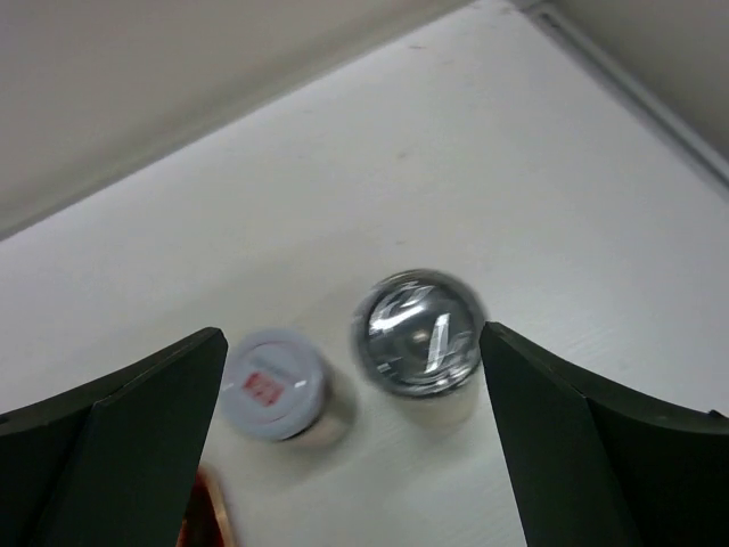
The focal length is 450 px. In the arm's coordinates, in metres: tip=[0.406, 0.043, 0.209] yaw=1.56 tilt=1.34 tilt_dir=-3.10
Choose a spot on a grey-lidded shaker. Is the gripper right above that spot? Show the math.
Grey-lidded shaker: pixel (418, 321)
Going straight down, the gripper lands at: (384, 377)
Offset right in the image ≈ 0.017 m
Offset up in the image ≈ 0.023 m
Image right, in the arm's axes = (cos(yaw), sin(yaw)) = (cos(1.56), sin(1.56)) = (0.011, 1.000)
Image up, in the arm's axes = (-sin(yaw), cos(yaw)) = (-1.000, 0.011)
Move = offset right * image right + offset up * image up = 0.017 * (0.011, 1.000) + 0.023 * (-1.000, 0.011) = (-0.023, 0.017) m
Target = tip + move = (0.406, 0.043) + (-0.023, 0.017) = (0.383, 0.060) m
Length of the move = sqrt((-0.023)^2 + 0.017^2) = 0.029 m
Lined up (within 0.02 m)? 0.029 >= 0.02, so no
